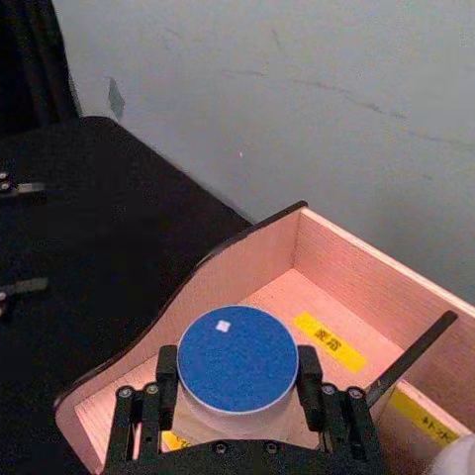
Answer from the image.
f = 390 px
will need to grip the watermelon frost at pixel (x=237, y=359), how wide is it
About 4.5 centimeters, judging by the image.

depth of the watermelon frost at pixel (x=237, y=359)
Its depth is about 14.9 centimeters.

